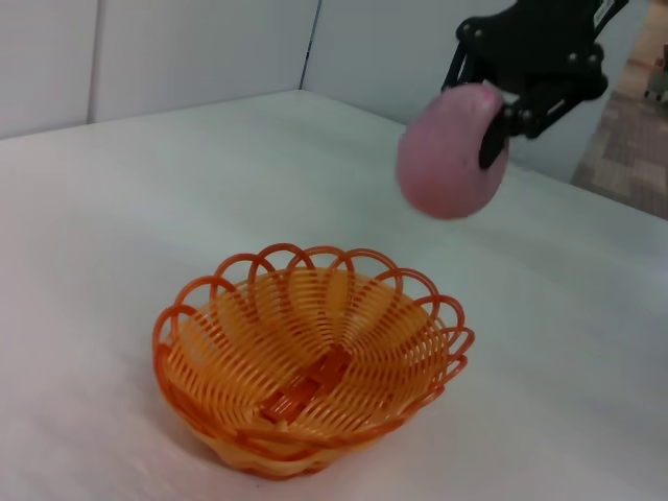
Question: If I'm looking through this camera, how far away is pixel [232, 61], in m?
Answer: It's 0.662 meters away.

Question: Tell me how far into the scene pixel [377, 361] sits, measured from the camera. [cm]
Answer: Depth: 31.9 centimeters.

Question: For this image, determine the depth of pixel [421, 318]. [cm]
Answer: I'd say 32.7 centimeters.

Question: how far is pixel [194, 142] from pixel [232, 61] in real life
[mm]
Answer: Somewhere around 151 millimeters.

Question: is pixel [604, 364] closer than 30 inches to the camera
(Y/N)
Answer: Y.

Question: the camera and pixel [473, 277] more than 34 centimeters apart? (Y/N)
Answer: Y.

